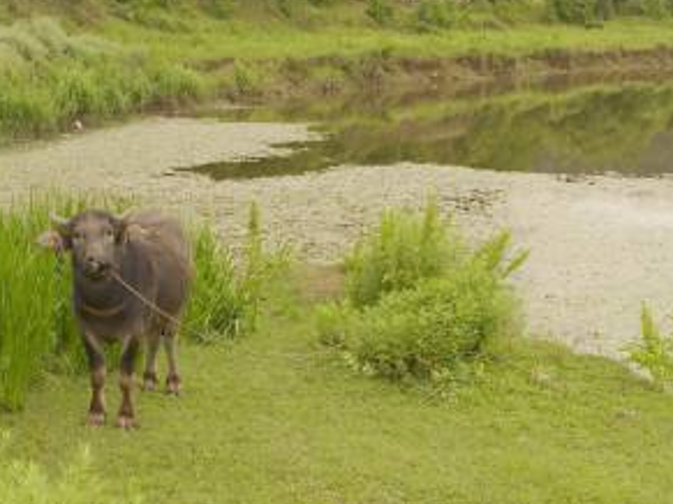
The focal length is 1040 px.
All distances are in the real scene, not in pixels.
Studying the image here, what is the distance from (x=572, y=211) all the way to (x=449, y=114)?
10.9 metres

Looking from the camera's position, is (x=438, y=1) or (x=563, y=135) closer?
(x=563, y=135)

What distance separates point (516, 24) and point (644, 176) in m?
27.4

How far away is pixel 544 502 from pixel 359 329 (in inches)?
76.6

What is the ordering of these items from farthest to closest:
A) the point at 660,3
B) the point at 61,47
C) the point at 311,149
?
the point at 660,3
the point at 61,47
the point at 311,149

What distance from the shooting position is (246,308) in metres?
6.99

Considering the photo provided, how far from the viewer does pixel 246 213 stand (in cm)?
1115

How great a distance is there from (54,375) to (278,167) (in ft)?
30.0

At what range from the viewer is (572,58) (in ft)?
115

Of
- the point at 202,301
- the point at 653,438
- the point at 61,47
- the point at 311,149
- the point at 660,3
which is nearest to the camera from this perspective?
the point at 653,438

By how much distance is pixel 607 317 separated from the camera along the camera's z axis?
798 cm

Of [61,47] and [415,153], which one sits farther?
[61,47]

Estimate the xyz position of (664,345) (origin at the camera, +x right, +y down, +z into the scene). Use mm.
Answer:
(1916, 561, 6513)

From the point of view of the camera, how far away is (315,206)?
11861mm

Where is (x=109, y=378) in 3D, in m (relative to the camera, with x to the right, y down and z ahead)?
(-1.29, 0.72, 5.78)

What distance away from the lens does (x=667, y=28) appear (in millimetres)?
44655

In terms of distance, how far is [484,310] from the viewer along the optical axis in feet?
21.0

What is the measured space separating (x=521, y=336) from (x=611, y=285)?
2041 millimetres

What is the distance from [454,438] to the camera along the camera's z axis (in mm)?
5412

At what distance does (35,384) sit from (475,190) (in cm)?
856

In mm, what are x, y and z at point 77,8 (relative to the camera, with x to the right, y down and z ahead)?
(-7102, -6726, 27945)

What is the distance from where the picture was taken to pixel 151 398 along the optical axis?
221 inches

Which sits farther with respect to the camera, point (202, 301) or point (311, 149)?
point (311, 149)
